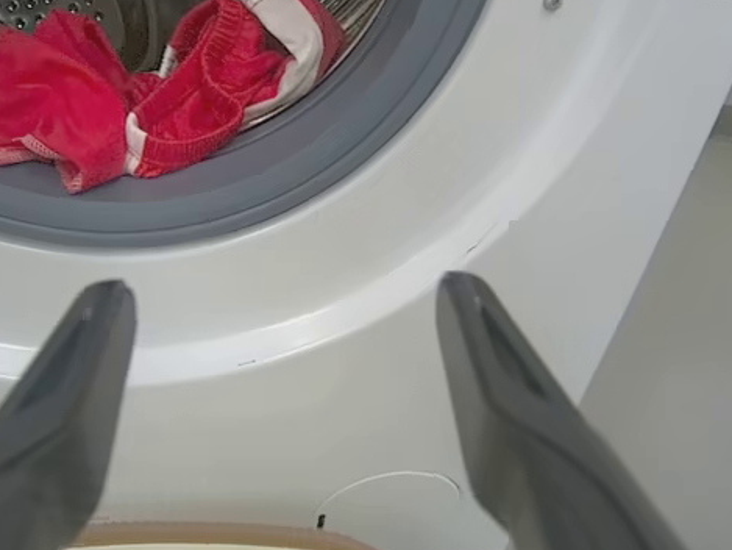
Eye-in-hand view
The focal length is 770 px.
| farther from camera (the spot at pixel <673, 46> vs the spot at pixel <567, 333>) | spot at pixel <567, 333> |
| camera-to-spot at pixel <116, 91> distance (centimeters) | 44 |
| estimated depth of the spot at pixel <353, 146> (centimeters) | 37 |
